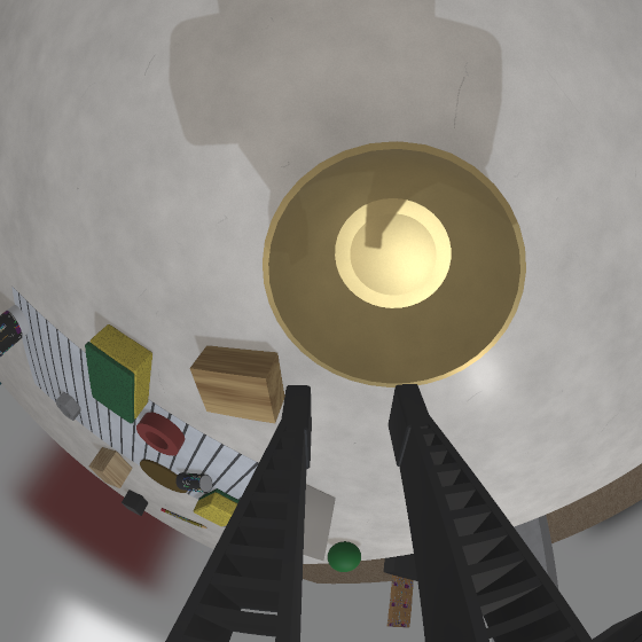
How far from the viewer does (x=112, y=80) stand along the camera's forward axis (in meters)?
0.127

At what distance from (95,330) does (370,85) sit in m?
0.312

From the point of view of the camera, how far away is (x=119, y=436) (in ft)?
1.218

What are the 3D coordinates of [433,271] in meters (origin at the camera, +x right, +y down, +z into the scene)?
(0.063, -0.028, 0.163)

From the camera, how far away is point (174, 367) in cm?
25.3

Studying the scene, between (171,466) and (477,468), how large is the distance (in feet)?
1.309

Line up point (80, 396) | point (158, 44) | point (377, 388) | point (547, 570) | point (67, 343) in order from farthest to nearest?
point (547, 570) > point (80, 396) > point (67, 343) > point (377, 388) > point (158, 44)

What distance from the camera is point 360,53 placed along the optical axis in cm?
11.1

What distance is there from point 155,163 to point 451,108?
17.4cm

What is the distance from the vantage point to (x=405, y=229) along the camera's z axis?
0.154m

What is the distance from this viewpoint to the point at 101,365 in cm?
22.0

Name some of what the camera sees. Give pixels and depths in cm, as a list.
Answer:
- sponge (118, 372): 21.8 cm
- block (240, 383): 20.3 cm
- battery (194, 482): 34.5 cm
- coaster (161, 475): 40.2 cm
- bowl (394, 264): 16.5 cm
- ball (344, 556): 38.1 cm

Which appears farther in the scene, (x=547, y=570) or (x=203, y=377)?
(x=547, y=570)

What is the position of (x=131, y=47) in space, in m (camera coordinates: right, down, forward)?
(-0.122, -0.175, 0.114)

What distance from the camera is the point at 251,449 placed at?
30.0 centimetres

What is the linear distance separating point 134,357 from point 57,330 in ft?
0.516

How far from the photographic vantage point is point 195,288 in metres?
0.203

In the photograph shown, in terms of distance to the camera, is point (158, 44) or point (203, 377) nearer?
point (158, 44)
